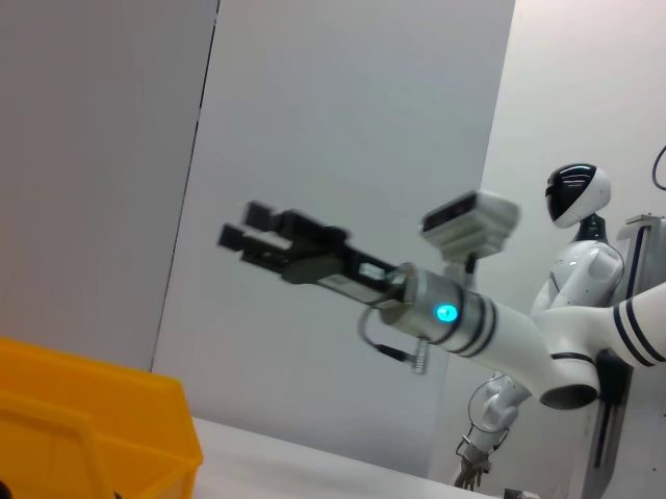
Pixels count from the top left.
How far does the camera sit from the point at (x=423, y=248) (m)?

0.811 meters.

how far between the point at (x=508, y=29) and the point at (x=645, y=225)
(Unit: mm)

1296 millimeters.

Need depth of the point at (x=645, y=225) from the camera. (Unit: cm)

187.8 centimeters.

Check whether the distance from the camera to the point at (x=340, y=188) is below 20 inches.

Nope.

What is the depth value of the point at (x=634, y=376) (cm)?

180.7 centimeters.

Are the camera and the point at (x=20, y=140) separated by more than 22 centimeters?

Yep.

